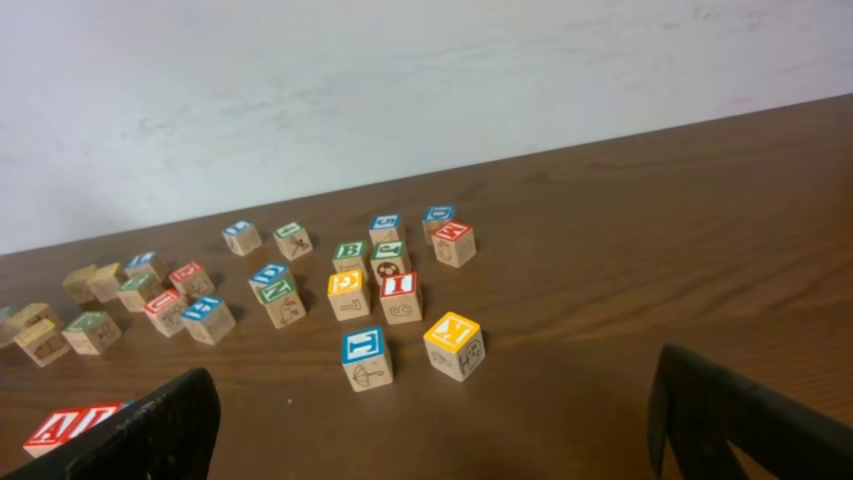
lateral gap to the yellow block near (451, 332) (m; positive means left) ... -0.019
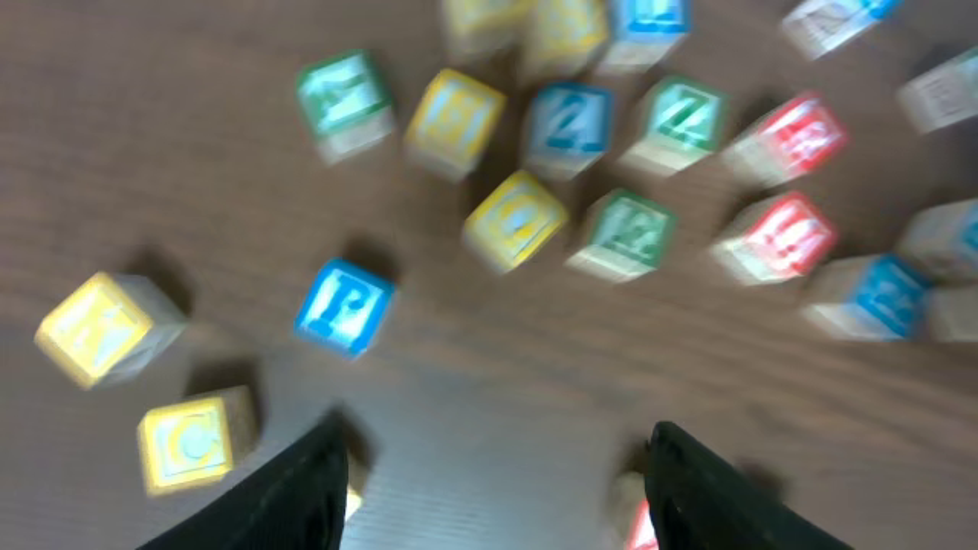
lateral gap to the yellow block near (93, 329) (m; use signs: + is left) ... 0.154
